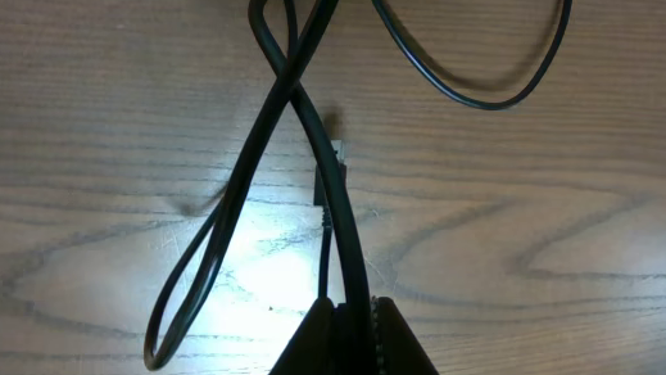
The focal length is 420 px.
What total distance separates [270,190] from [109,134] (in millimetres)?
84

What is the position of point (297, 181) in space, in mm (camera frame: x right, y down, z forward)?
(-20, -3, 235)

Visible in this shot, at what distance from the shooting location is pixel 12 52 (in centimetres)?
19.3

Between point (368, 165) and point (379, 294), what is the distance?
86 millimetres

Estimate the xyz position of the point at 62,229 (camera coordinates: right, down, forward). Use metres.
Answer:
(-0.139, 0.021, 0.221)

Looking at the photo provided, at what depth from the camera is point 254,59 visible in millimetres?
212

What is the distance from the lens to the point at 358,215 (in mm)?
248

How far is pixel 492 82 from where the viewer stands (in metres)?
0.237

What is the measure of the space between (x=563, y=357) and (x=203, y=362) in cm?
26.3

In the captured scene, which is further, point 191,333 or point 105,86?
point 191,333

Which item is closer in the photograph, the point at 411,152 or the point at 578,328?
the point at 411,152

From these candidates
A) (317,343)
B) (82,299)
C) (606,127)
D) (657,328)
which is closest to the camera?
(317,343)

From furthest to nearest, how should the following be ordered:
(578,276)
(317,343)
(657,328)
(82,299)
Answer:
(657,328) → (578,276) → (82,299) → (317,343)

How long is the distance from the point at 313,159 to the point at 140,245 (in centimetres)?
10.4

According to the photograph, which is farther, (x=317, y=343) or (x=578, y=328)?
(x=578, y=328)

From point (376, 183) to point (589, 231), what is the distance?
0.162 m

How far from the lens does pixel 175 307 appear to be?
245 millimetres

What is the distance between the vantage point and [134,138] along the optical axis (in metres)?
0.213

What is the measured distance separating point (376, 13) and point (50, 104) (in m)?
0.166

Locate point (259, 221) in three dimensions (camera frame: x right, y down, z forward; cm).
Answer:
(-4.1, 1.9, 23.8)

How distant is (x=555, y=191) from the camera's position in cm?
26.7

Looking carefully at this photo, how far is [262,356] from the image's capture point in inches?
10.46

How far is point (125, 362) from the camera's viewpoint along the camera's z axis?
9.87 inches
